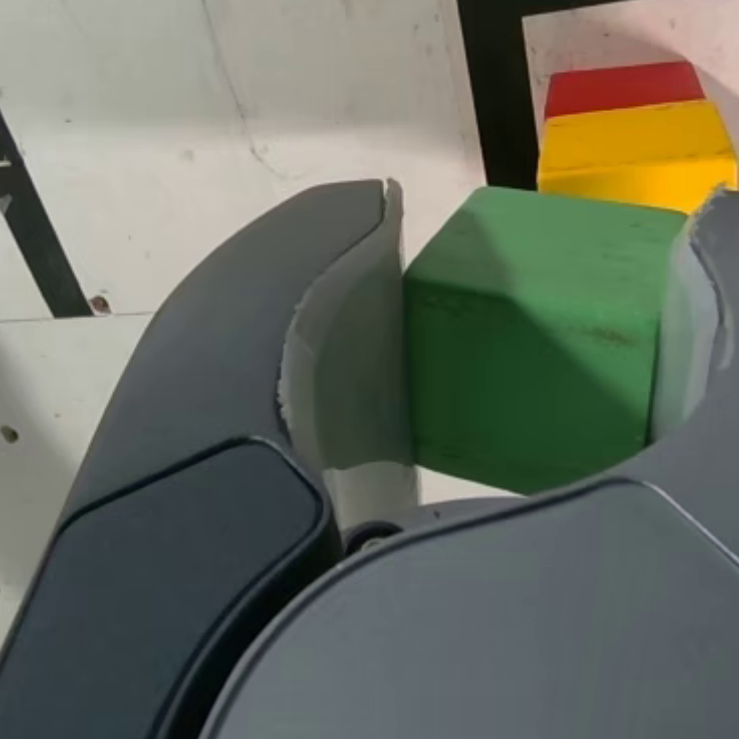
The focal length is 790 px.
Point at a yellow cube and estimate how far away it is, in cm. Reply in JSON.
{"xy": [665, 153], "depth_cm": 16.5}
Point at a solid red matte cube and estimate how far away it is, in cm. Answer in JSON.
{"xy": [591, 91], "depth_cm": 21.2}
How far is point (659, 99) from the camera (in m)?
0.194
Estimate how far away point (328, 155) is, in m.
0.263
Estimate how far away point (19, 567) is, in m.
0.423
